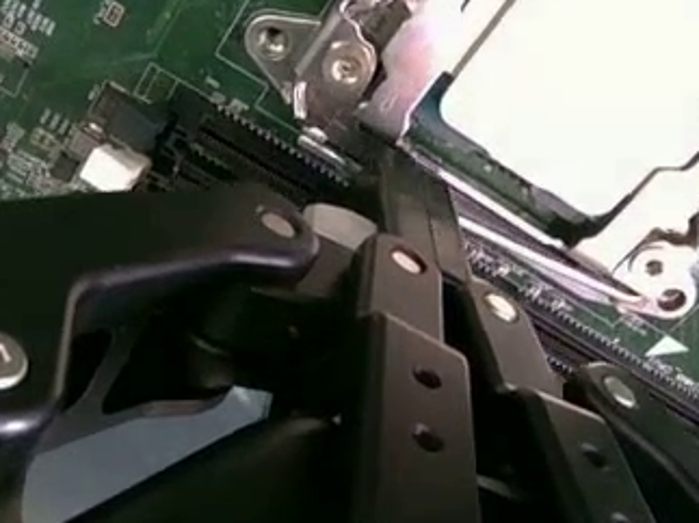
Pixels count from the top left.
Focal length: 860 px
Which is nearer to the camera, would you say: the spot at (585, 344) or the spot at (193, 508)? The spot at (193, 508)
How far does the spot at (420, 208) lie from the point of view of this shot (inches)? 5.4 inches
Pick the nearer of the spot at (390, 353) and the spot at (492, 89). The spot at (390, 353)
What's the camera depth reading for the spot at (645, 61) (inches)? 5.5 inches
What's the distance from my viewpoint to the spot at (9, 122) (inches)? 6.1 inches
